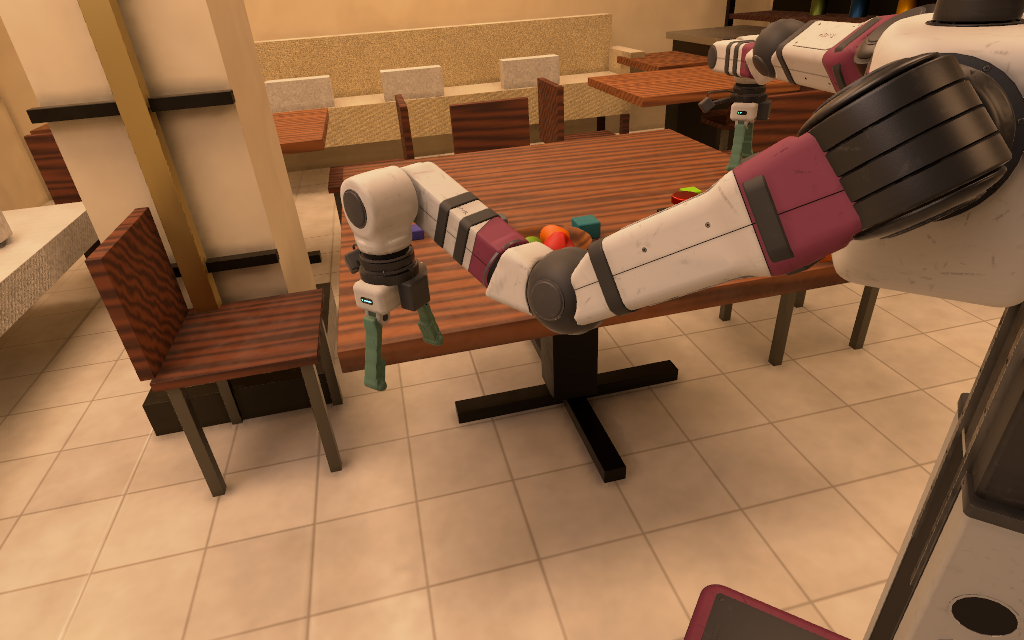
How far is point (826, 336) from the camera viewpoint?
2.42 m

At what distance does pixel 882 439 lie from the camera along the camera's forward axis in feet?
6.19

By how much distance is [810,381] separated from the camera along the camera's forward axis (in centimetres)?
216.6

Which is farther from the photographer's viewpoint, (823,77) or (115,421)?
(115,421)

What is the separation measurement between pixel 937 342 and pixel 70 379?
139.88 inches

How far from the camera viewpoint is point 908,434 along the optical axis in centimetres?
189.9

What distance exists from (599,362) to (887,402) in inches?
39.77

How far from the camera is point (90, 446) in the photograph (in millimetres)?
2085

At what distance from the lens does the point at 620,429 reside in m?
2.00

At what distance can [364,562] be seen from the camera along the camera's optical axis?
1597 mm

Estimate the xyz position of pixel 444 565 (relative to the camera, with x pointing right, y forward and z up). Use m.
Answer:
(-0.181, 1.574, -0.658)

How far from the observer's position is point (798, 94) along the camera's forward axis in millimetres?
2666

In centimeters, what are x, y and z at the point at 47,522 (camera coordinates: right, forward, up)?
(-141.4, 178.8, -61.7)

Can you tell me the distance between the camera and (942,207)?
346 millimetres

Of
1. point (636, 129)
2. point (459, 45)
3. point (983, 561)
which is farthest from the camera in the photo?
point (636, 129)

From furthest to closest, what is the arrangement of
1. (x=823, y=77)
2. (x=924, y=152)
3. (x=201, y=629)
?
(x=201, y=629) → (x=823, y=77) → (x=924, y=152)

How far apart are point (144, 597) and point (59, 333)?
1883mm

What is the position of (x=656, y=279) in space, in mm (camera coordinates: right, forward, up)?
(119, 483, 33)

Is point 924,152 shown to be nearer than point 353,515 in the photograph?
Yes

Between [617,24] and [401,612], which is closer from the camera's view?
[401,612]

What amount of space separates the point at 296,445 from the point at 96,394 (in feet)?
3.27

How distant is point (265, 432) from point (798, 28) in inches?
77.62

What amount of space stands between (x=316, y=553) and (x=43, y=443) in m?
1.26
